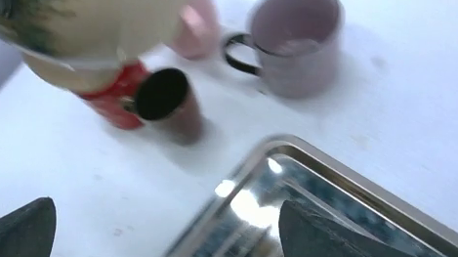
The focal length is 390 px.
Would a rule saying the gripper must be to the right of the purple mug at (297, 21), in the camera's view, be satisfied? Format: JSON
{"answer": "no"}

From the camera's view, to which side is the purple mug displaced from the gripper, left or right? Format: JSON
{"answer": "right"}

